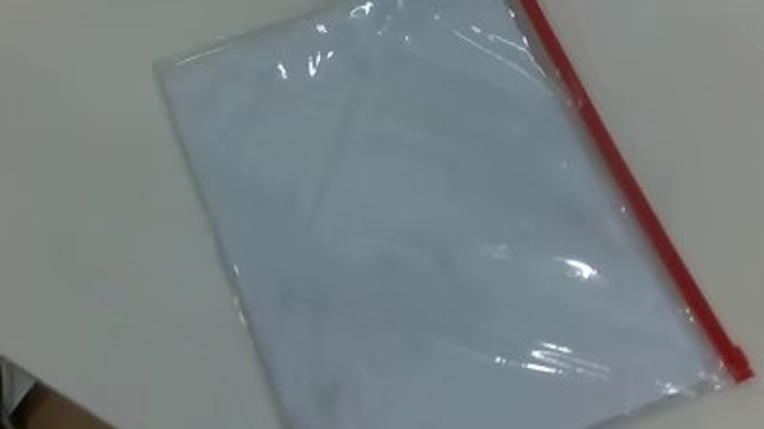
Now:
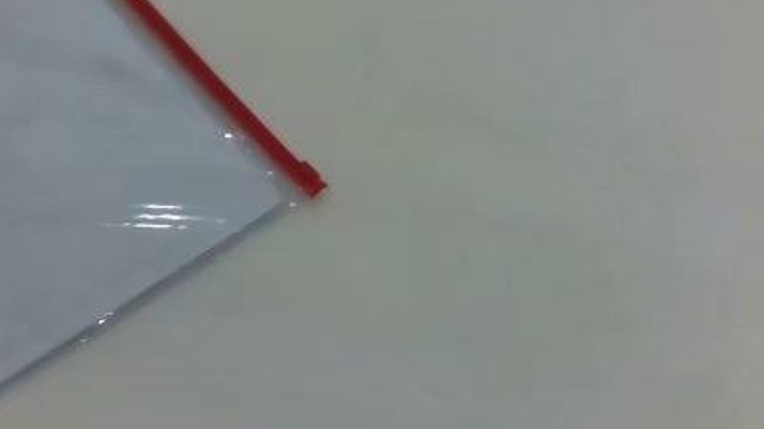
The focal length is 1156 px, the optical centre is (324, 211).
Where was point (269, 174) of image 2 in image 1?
[701, 350]
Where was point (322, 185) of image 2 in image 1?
[750, 374]
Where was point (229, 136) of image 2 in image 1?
[671, 303]
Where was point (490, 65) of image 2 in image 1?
out of view
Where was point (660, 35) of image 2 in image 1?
out of view
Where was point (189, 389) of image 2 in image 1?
out of view
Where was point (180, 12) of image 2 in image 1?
[648, 174]
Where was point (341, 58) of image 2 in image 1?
out of view
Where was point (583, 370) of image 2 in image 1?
out of view
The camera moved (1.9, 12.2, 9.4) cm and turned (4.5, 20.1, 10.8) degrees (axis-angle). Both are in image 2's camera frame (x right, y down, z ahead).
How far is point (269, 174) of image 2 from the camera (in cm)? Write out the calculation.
In image 1: (701, 350)
Lens distortion: small
Without the rotation = (701, 350) rotated by (-4.5, -20.1, -10.8) degrees = (313, 401)
Disparity in y = 401 - 174 = 227 px
Pixels from centre = 401 - 211 = 190 px
Depth = (focal length * move down - pixels from centre * move ahead) / disparity = (1156 * 12.2 - 190 * 9.4) / 227 = (14103.2 - 1786) / 227 = 12317.2 / 227 = 54.3 cm
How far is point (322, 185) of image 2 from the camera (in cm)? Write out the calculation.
In image 1: (750, 374)
Lens distortion: small
Without the rotation = (750, 374) rotated by (-4.5, -20.1, -10.8) degrees = (361, 413)
Disparity in y = 413 - 185 = 228 px
Pixels from centre = 413 - 211 = 202 px
Depth = (focal length * move down - pixels from centre * move ahead) / disparity = (1156 * 12.2 - 202 * 9.4) / 228 = (14103.2 - 1898.8) / 228 = 12204.4 / 228 = 53.5 cm
